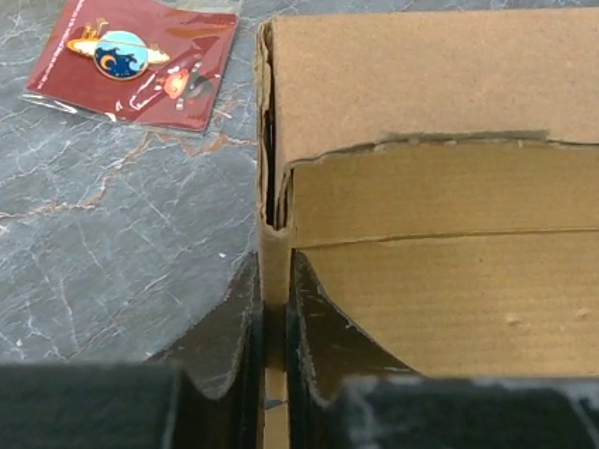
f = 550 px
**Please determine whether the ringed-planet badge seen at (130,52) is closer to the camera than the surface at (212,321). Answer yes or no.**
no

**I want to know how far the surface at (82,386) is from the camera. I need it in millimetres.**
33 millimetres

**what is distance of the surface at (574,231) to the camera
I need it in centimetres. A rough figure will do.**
17 centimetres

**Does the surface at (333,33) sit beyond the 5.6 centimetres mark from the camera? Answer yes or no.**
yes

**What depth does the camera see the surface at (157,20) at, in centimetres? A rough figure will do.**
22 centimetres

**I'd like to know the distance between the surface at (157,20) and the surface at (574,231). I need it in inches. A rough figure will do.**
7 inches

